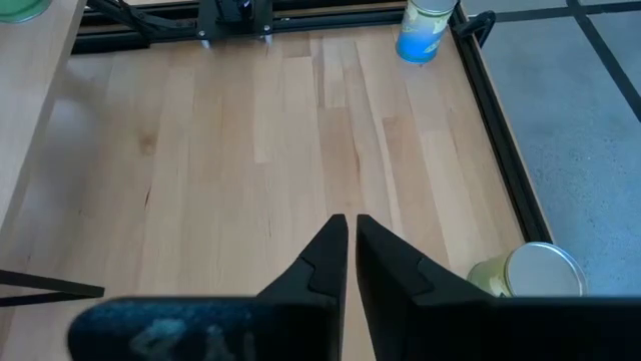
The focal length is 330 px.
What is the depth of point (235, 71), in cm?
52.3
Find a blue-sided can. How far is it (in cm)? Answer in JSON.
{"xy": [426, 39], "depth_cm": 47.7}
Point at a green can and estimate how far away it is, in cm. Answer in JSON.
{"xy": [535, 271], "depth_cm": 29.4}
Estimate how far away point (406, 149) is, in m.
0.457
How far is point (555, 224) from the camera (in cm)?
123.0
